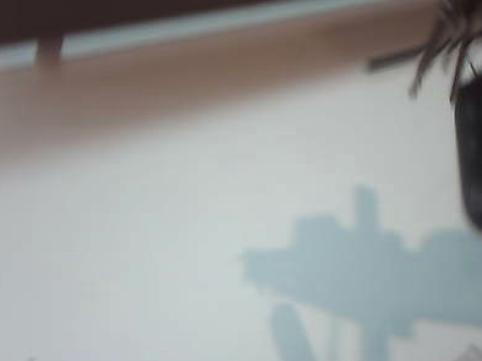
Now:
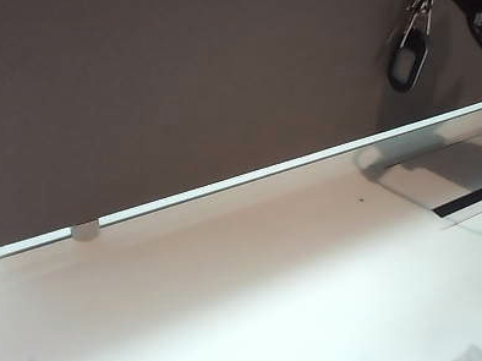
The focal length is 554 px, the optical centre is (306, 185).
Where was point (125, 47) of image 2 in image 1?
out of view
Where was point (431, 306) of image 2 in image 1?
[351, 135]
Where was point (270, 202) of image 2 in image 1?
[217, 54]
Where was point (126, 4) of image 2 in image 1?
out of view
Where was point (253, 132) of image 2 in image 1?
out of view
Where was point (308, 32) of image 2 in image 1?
out of view
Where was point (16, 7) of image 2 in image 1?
out of view
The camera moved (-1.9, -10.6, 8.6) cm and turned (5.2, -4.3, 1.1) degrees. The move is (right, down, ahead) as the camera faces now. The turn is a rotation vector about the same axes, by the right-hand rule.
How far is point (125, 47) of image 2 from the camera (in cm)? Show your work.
Same point in image 1: out of view, so can't triangulate
Estimated depth: about 39.5 cm
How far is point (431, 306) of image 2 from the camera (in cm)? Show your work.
Same point in image 1: (351, 135)
Lens distortion: small
With the camera's turn undone = (351, 135) rotated by (-5.2, 4.3, -1.1) degrees = (392, 184)
Parallax in y = 184 - 306 = -122 px
Pixels from centre = 184 - 185 = -1 px
Depth = (focal length * move down - pixels from centre * move ahead) / parallax = (554 * (-10.6) - (-1) * 8.6) / (-122) = (-5872.4 - (-8.6)) / (-122) = -5863.8 / (-122) = 48.1 cm
